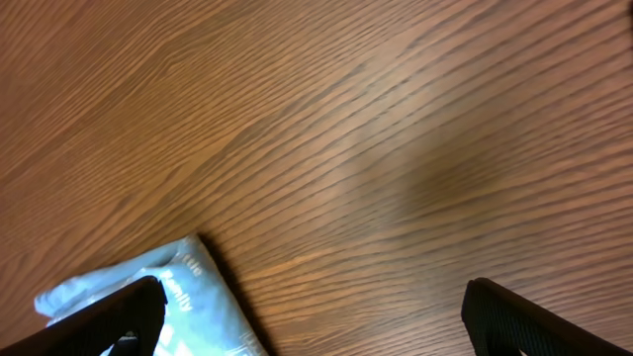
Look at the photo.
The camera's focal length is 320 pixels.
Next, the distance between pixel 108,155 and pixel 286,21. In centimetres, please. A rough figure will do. About 23 centimetres, straight-line.
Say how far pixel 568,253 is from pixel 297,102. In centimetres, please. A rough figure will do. Roughly 22 centimetres.
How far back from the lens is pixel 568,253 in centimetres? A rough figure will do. It's about 22 centimetres away.
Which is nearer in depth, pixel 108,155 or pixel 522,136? Pixel 522,136.
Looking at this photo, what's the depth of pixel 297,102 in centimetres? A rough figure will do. Roughly 26 centimetres.
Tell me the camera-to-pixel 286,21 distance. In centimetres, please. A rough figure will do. Around 25 centimetres.
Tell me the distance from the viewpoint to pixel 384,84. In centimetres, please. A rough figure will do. It's about 24 centimetres away.
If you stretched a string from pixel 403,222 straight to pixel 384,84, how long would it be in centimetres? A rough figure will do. Close to 10 centimetres.
